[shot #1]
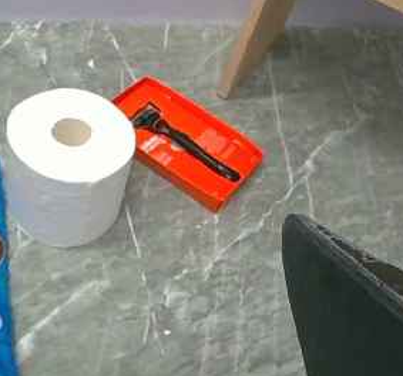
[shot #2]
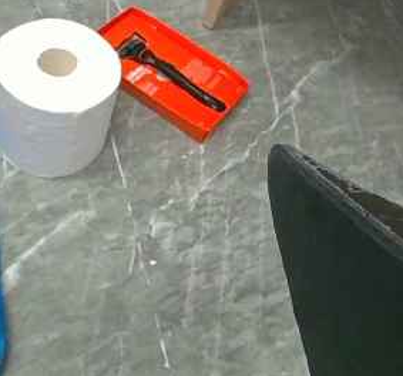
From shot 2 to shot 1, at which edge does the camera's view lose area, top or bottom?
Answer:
bottom
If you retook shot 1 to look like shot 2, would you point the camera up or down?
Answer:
down
